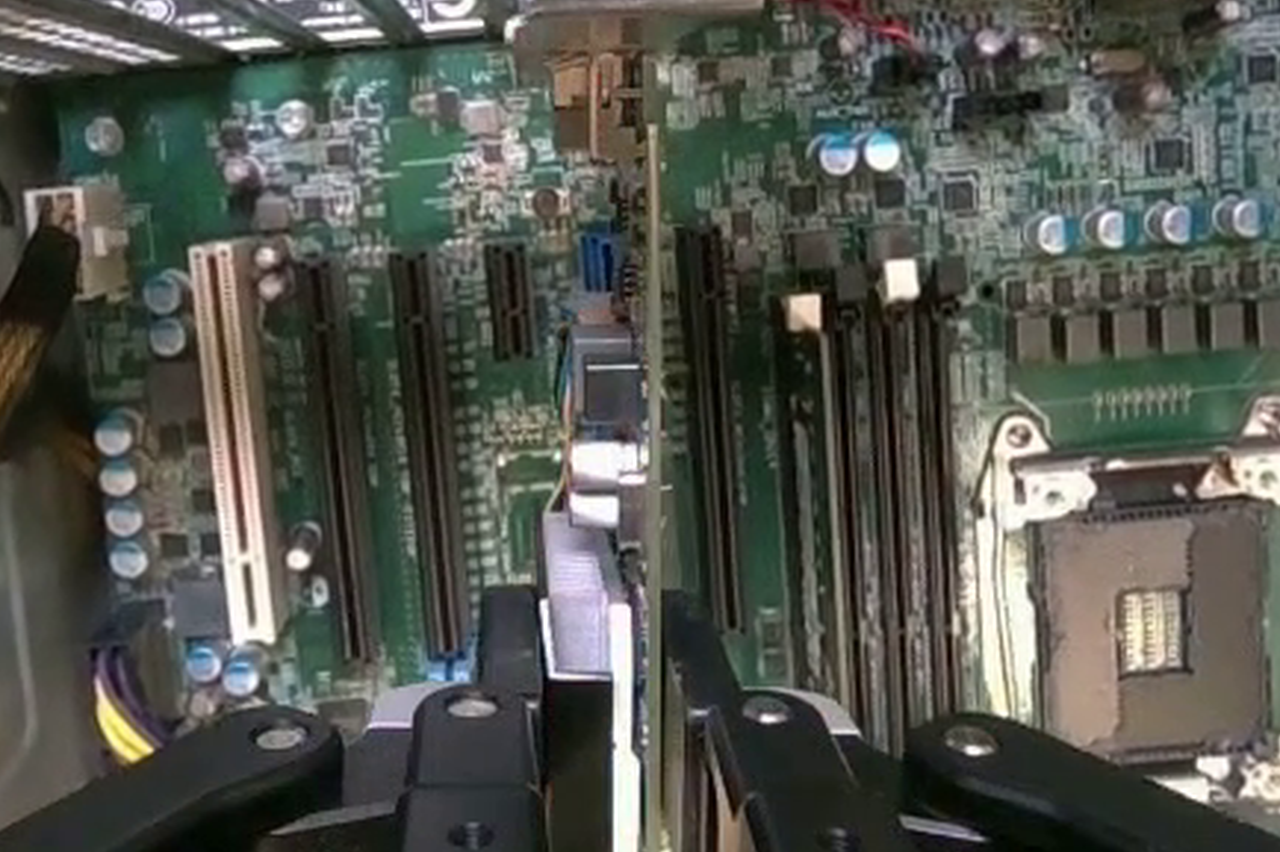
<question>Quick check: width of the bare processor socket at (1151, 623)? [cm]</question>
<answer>Looks like 4.9 cm.</answer>
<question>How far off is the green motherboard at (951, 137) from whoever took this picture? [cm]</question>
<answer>Estimated at 24.8 cm.</answer>
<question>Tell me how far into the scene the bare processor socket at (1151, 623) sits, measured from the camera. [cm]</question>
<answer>25.6 cm.</answer>
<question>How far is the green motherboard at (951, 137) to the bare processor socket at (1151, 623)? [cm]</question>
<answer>roughly 11.8 cm</answer>
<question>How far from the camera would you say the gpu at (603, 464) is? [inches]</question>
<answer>Somewhere near 5.7 in.</answer>
